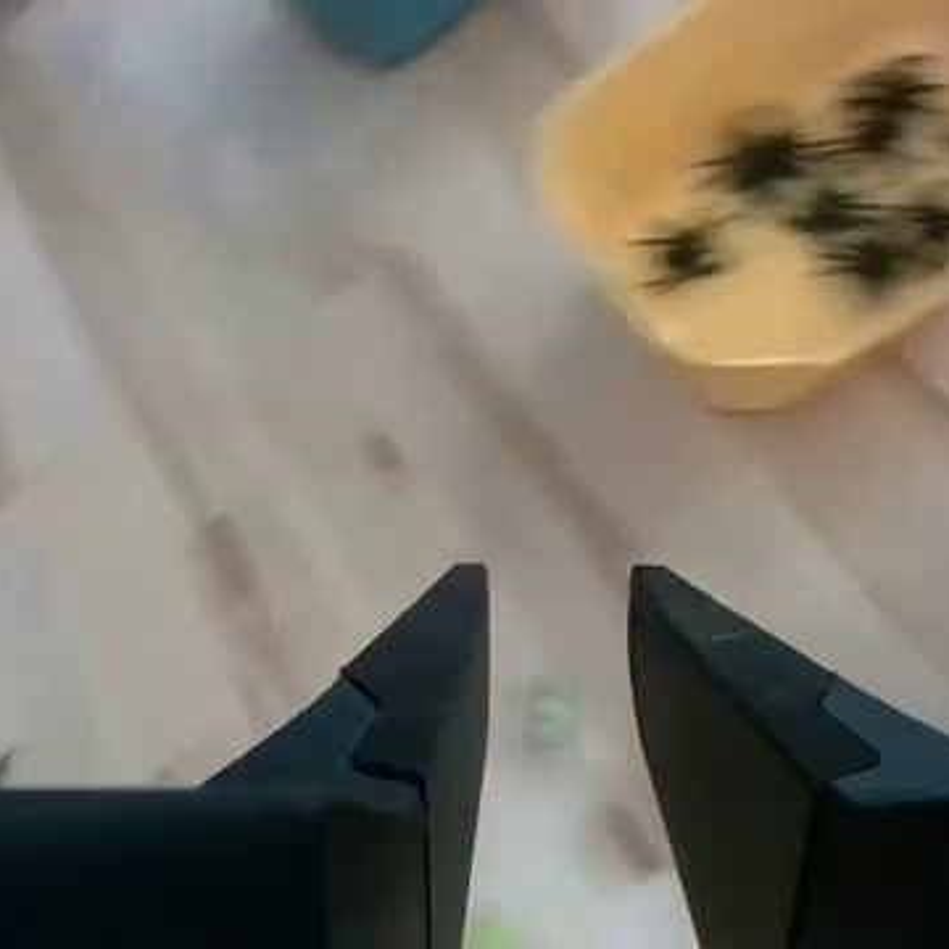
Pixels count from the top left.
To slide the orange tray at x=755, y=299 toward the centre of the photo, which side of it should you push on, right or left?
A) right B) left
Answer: A)
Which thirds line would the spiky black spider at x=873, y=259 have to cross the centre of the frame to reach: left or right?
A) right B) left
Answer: B)
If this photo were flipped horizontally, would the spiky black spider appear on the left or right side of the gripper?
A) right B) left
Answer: B)
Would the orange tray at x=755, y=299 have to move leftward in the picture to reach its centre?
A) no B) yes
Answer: B)
